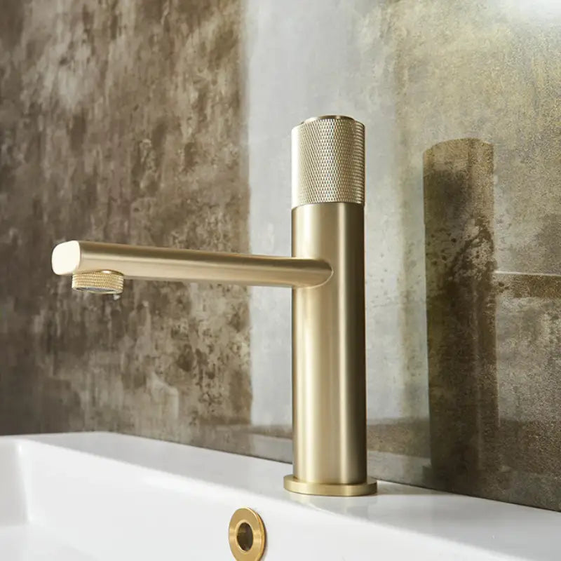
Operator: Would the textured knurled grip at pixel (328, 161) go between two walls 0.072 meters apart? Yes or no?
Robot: Yes.
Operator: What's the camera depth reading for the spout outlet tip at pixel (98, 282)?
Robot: 0.531 meters.
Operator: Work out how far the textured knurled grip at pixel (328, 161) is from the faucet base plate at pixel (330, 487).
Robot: 0.164 meters.
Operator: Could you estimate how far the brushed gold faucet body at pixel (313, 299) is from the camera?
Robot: 0.585 meters.
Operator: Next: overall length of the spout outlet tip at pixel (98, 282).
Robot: 0.023 meters.
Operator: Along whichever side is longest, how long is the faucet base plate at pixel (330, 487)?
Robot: 0.045 meters.
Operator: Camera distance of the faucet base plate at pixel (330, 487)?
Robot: 0.569 meters.
